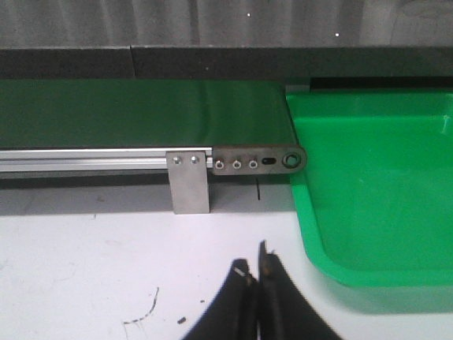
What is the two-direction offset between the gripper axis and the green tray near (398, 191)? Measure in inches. 5.8 inches right / 3.1 inches down
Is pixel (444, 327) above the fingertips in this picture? no
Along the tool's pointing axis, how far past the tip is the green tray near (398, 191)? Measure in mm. approximately 272 millimeters
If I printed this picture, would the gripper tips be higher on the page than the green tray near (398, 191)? no
